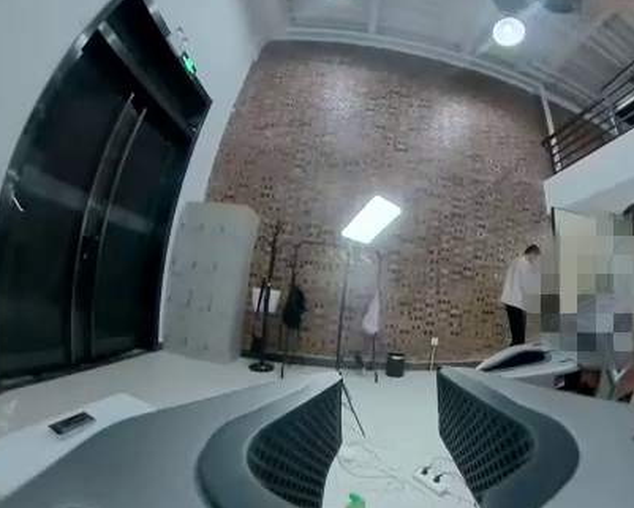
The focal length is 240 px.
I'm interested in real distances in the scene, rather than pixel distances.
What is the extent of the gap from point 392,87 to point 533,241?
3.48 meters

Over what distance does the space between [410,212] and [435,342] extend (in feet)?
5.96

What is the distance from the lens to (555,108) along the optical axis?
114.61 inches

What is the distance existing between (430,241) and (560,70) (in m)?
4.75

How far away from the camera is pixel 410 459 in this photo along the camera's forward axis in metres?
1.08

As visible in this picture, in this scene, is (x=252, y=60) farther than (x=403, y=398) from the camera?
Yes

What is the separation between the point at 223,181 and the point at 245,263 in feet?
4.30

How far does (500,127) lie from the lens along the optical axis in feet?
10.02

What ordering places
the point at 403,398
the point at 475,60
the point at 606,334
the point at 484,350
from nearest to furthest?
the point at 606,334 → the point at 403,398 → the point at 484,350 → the point at 475,60

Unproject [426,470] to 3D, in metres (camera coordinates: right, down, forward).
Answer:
(0.490, 1.170, 0.913)

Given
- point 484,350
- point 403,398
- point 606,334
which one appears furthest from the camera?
point 484,350

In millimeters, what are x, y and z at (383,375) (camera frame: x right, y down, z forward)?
(728, 1471, 2594)

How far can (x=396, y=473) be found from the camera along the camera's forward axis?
0.98 meters

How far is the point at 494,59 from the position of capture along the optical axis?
3083 mm

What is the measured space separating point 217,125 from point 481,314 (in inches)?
186.41

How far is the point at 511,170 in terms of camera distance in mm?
2927

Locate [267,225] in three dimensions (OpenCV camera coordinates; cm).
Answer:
(-65.9, -37.7, 328.6)

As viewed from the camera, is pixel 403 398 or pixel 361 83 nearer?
pixel 403 398

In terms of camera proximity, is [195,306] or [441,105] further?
[441,105]

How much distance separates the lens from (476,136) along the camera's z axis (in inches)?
121.41

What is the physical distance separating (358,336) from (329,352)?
0.41 m

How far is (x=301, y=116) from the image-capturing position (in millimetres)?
3491

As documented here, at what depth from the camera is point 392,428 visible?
146.4cm
